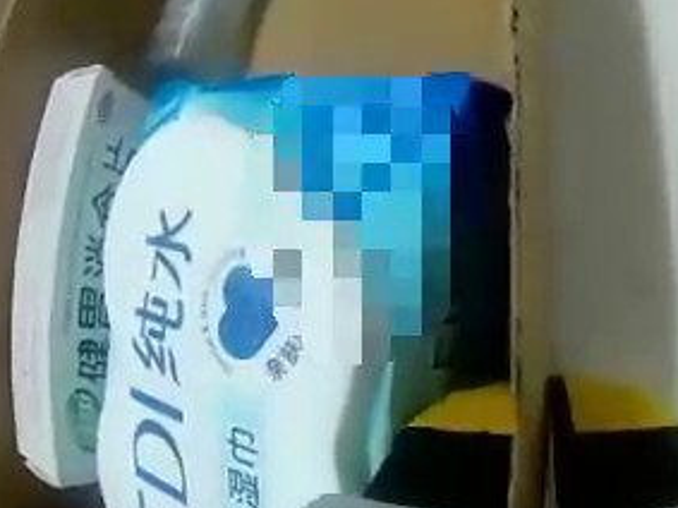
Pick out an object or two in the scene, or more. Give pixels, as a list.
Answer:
- white carton (65,271)

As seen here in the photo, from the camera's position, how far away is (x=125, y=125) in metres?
0.142

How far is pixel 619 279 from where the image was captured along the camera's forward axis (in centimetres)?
11.6

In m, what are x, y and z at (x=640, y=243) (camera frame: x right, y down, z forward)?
(0.077, -0.001, 0.114)

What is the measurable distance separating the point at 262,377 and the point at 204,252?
0.026 metres

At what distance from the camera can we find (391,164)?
9.2cm

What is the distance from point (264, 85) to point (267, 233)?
41 mm

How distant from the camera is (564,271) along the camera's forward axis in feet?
0.405

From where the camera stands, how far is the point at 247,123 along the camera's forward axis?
10.8 centimetres

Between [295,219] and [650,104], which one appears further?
[650,104]

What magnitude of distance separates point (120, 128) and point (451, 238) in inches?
4.18

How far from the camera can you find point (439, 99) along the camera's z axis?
9.3cm

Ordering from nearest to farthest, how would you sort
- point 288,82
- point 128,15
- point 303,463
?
point 303,463, point 288,82, point 128,15

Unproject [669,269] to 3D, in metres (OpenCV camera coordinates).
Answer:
(0.083, 0.007, 0.109)

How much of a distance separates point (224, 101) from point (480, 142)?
0.062 metres

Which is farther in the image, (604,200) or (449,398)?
(604,200)

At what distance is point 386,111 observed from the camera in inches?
3.77

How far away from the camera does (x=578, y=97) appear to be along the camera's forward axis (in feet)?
0.416
